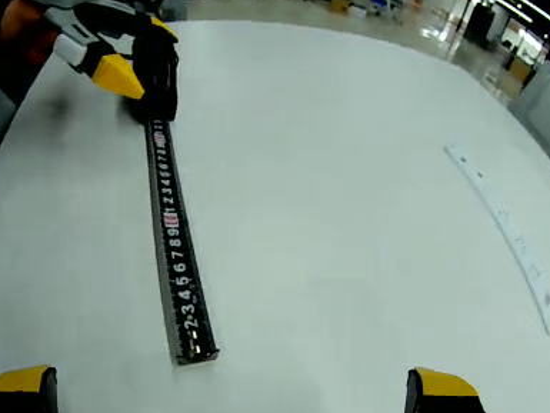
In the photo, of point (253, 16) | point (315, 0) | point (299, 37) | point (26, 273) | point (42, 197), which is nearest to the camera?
point (26, 273)

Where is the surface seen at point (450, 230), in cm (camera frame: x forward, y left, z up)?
(28.5, -18.9, -2.3)

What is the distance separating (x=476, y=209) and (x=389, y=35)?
12.736 feet

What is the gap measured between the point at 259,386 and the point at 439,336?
0.15 m

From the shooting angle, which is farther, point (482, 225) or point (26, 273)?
point (482, 225)

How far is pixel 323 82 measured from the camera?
417 millimetres

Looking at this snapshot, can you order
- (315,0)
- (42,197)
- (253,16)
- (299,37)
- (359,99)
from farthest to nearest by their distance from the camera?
(315,0)
(253,16)
(299,37)
(359,99)
(42,197)

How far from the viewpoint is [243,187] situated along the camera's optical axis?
10.08 inches

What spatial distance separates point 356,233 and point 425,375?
16.4 cm

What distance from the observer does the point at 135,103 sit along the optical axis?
0.972ft

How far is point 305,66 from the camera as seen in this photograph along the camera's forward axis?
439mm

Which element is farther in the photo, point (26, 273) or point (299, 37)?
point (299, 37)

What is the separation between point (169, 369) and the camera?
15.5 cm

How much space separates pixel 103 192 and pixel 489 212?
44.0cm

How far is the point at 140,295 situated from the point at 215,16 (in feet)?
10.19

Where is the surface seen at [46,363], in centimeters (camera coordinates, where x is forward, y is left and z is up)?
(13.2, 14.2, -10.0)

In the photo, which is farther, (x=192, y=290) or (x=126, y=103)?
(x=126, y=103)

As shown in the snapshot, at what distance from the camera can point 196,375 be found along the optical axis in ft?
0.52

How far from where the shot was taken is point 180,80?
34.9 centimetres

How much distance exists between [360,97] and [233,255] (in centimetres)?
31.8

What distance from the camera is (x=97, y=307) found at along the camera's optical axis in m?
0.17

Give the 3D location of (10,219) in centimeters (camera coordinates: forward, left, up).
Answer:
(18.5, 22.2, -0.7)

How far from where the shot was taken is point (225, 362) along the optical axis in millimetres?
166
